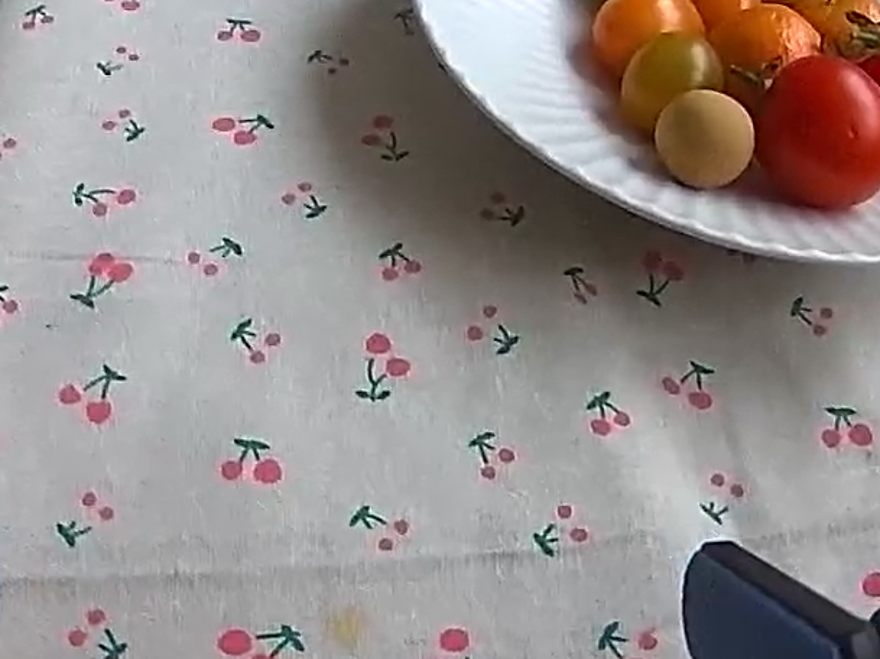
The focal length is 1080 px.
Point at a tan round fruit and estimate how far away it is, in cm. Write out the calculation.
Pixel: (705, 139)
Endpoints: (704, 90), (704, 188)
Size in the image = 188 − 90 = 98 px
Real size ≈ 2.5 cm
Distance from the camera = focal length × real size / size in the image = 1080 × 2.5 / 98 = 27.6 cm
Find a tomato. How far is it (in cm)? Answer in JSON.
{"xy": [825, 126], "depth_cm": 25.2}
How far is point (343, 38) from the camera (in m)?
0.34
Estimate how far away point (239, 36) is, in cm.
33.8
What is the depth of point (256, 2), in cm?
34.8
